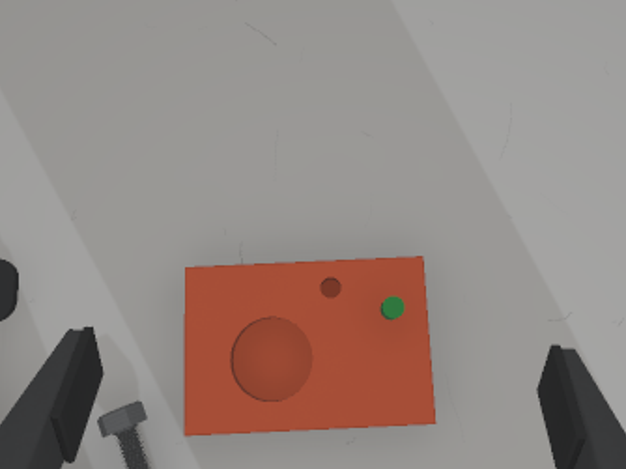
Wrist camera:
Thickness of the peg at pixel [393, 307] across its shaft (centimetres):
0.7
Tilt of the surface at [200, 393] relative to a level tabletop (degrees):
0
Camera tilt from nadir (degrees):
9
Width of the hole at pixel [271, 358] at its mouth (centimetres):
2.5
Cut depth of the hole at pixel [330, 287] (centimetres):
0.8
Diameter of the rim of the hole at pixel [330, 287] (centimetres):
0.7
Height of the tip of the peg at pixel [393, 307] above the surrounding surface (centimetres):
1.2
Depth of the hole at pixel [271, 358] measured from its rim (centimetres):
0.6
